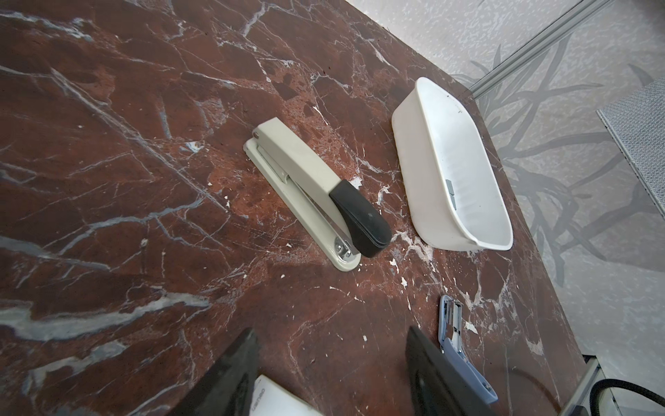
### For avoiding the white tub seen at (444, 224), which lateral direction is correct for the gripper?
Left

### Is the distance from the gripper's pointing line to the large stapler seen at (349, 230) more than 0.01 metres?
Yes

